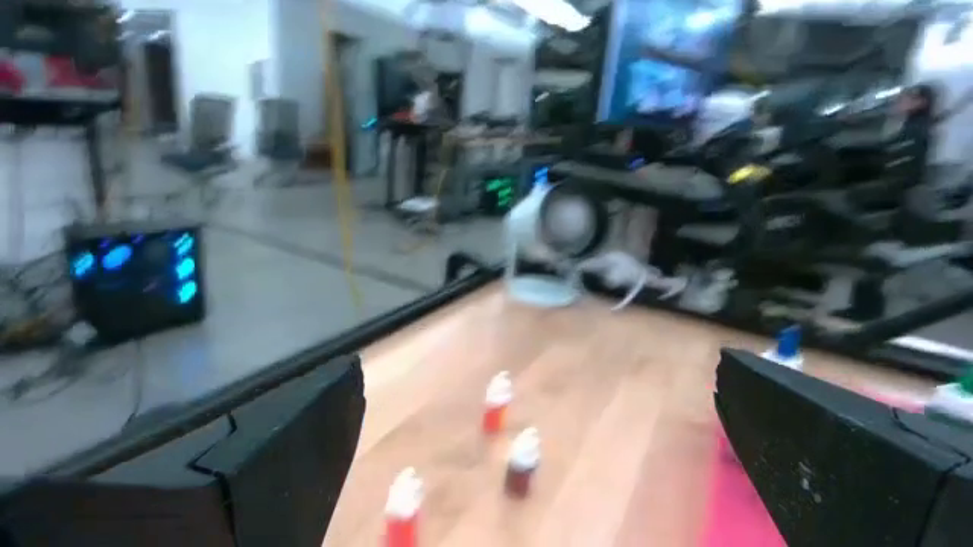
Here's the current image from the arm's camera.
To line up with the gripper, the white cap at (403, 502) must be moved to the right in this image.
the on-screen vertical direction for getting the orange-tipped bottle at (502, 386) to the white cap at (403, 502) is down
